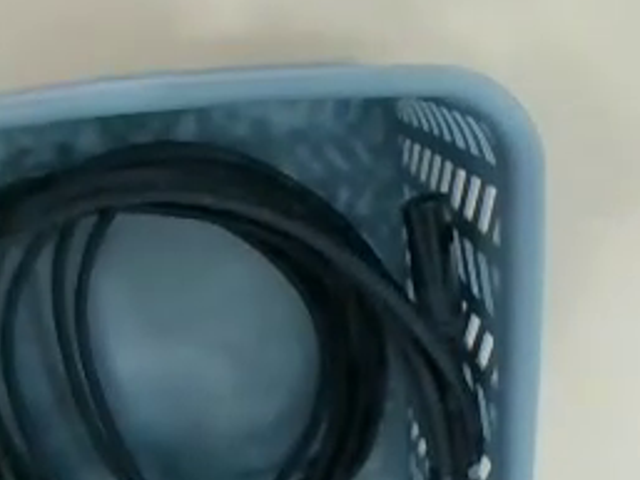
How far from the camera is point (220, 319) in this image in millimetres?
323

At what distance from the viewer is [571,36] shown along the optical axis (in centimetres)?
30.6

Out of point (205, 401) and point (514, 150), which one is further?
point (205, 401)

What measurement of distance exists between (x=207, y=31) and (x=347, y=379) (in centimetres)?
13.2

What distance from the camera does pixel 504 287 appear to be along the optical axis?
0.661 ft

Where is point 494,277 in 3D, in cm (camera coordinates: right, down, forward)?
(4.1, 0.8, 21.0)

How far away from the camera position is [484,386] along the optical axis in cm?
22.5

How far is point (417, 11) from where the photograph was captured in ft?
0.988

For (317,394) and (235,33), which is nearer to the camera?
(235,33)

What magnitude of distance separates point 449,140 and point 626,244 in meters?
0.127

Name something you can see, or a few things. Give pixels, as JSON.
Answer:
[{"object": "cables", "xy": [153, 401]}]

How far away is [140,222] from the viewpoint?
0.311m

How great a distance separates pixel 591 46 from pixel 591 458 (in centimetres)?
16.9

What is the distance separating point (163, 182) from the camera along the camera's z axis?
240mm

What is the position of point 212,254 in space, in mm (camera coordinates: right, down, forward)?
(-37, 5, 316)

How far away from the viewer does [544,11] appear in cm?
30.4

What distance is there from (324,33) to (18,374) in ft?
0.536
